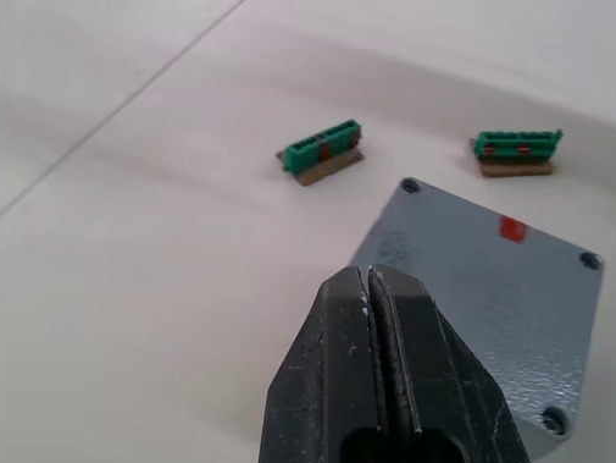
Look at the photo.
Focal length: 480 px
[request] Of the spot at [104, 136] and the spot at [522, 242], which is a longer way from the camera?
[reply] the spot at [104, 136]
[request] What's the distance from my viewpoint to the lid at [484, 271] (centimeters)? Roughly is fine.
[reply] about 14 cm
[request] Tell me how far into the scene the spot at [378, 120] sits, measured from the camera. I need it in centimeters. Roughly is fine.
[reply] about 26 cm
[request] Depth of the spot at [404, 202] from the viewer (centimeters)? Roughly is fine.
[reply] about 16 cm
